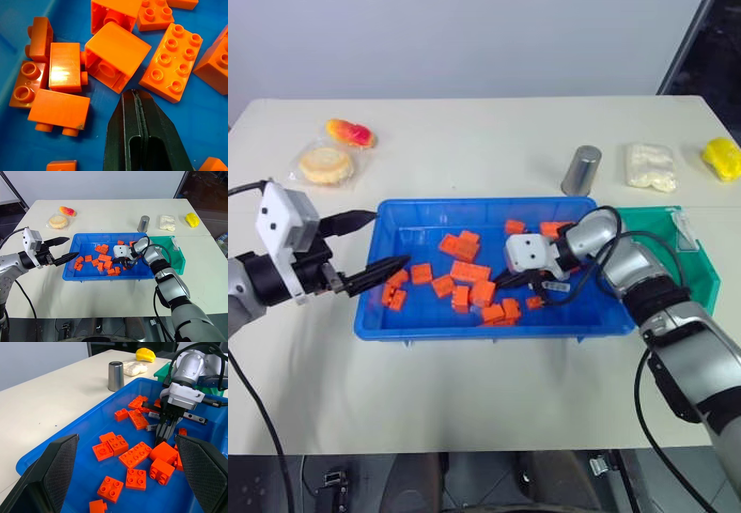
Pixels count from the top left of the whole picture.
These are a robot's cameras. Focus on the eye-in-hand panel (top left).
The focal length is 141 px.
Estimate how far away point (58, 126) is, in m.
0.091
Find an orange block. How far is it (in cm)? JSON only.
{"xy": [116, 58], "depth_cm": 8.2}
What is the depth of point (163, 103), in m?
0.107
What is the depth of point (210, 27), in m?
0.142
